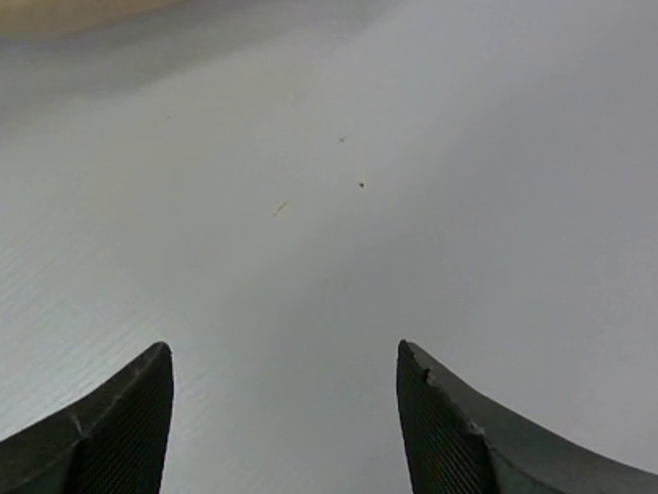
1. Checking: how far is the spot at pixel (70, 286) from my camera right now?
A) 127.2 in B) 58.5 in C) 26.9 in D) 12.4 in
D) 12.4 in
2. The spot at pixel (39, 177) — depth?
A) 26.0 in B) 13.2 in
B) 13.2 in
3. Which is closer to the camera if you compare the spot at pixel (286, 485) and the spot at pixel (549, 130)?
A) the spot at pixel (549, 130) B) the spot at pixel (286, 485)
B) the spot at pixel (286, 485)
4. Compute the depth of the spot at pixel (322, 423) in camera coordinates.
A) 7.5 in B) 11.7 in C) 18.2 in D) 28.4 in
B) 11.7 in
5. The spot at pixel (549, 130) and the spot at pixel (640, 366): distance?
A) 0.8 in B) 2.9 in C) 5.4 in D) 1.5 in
C) 5.4 in
